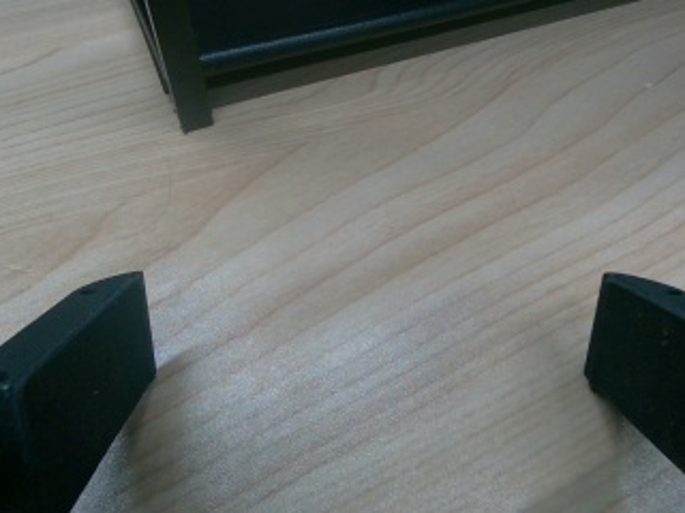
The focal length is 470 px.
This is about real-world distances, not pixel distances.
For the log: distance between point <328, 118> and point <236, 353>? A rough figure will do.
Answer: ~0.06 m
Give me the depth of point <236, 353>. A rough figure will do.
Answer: ~0.07 m
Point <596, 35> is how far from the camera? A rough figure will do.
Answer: ~0.13 m
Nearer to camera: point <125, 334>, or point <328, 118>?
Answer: point <125, 334>
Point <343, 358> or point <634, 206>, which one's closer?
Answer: point <343, 358>
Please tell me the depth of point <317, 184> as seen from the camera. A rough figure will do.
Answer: ~0.10 m
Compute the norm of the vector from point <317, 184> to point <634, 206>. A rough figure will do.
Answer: ~0.06 m
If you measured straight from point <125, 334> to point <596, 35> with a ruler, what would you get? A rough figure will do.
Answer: ~0.15 m
